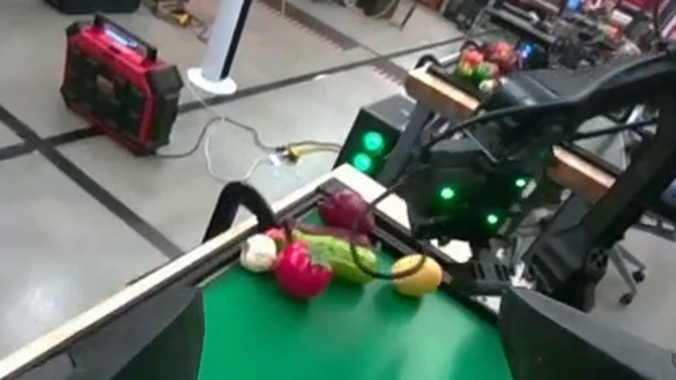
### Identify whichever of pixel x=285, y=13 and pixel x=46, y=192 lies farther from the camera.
Pixel x=285, y=13

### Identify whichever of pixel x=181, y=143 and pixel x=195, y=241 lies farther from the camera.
Pixel x=181, y=143

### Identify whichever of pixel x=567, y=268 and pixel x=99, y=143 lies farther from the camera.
Pixel x=99, y=143

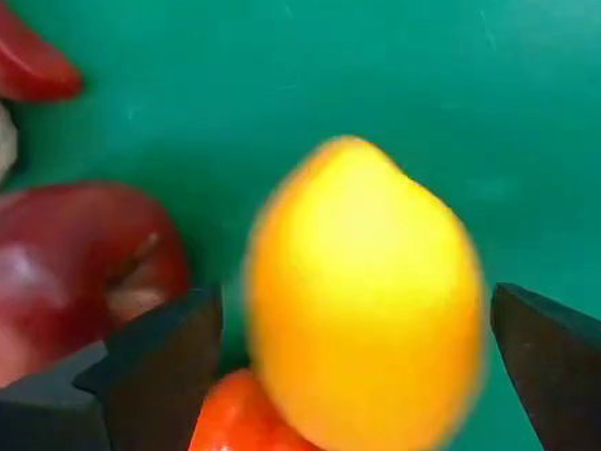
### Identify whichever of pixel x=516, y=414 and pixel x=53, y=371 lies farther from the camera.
Pixel x=516, y=414

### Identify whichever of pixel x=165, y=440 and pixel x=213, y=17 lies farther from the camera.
Pixel x=213, y=17

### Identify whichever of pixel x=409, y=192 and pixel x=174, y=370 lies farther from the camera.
Pixel x=409, y=192

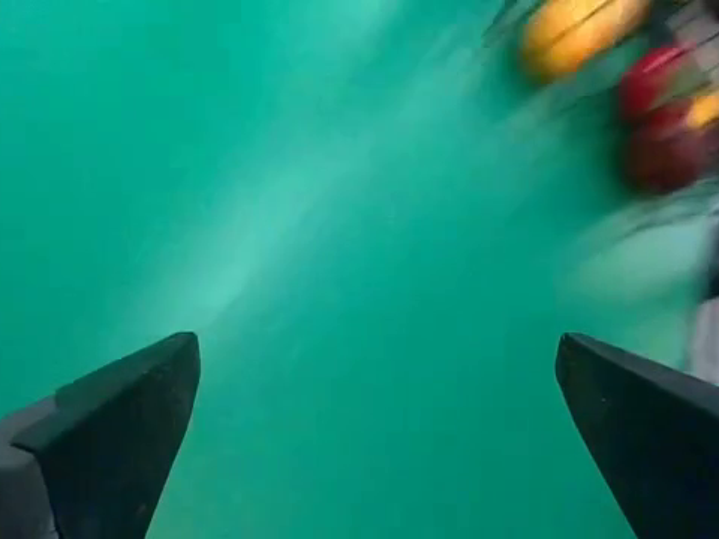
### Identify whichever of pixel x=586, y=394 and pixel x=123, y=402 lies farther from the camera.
Pixel x=586, y=394

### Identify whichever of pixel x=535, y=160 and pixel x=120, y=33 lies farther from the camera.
Pixel x=535, y=160

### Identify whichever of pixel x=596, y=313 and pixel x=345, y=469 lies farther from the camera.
Pixel x=596, y=313

